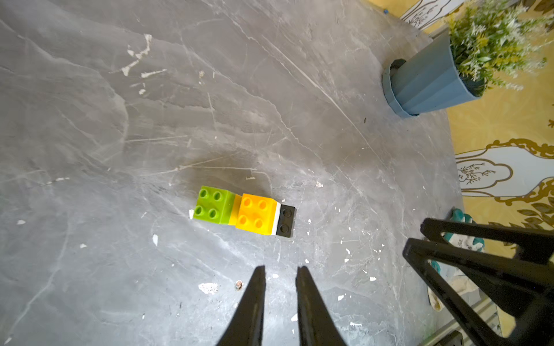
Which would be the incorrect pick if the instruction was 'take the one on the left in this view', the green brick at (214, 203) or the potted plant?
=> The potted plant
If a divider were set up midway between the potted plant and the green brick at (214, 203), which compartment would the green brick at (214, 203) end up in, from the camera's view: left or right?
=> Left
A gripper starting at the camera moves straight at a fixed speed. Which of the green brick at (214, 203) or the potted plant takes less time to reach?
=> The green brick
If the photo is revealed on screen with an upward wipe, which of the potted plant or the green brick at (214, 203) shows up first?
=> The green brick
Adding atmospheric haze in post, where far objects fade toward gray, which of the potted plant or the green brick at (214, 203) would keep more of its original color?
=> The green brick
